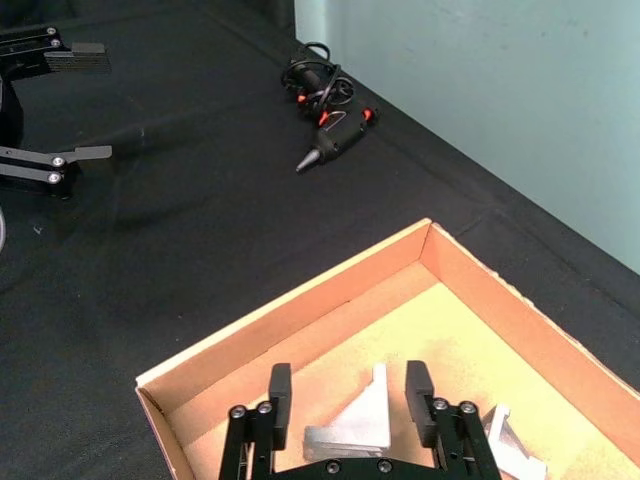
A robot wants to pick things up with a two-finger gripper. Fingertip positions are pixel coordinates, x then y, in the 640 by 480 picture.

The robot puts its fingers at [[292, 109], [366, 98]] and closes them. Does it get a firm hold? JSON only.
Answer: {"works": true}

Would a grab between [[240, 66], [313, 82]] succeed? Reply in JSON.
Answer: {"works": false, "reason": "finger_hits_object"}

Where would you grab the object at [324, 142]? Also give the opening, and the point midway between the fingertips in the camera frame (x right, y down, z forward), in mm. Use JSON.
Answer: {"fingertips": [[286, 102], [368, 95]], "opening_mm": 86, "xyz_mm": [9, -145, 402]}

